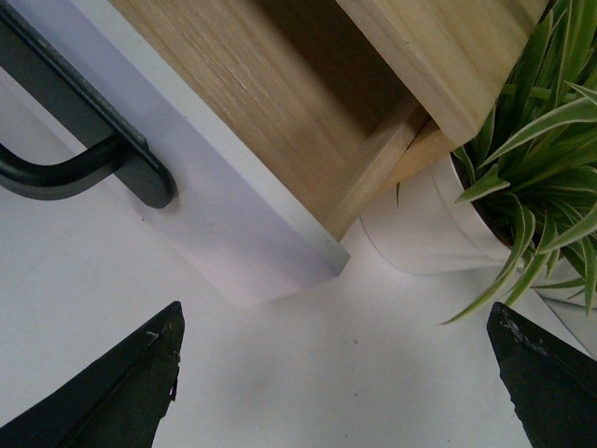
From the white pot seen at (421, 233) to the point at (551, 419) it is 10.5 inches.
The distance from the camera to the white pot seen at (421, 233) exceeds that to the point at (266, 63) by 4.4 inches.
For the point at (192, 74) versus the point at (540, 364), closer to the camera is the point at (540, 364).
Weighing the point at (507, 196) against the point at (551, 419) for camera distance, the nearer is the point at (551, 419).
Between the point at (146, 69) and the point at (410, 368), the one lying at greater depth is the point at (410, 368).
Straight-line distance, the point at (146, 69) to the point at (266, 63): 5.5 inches.
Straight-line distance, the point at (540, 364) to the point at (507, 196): 9.2 inches.
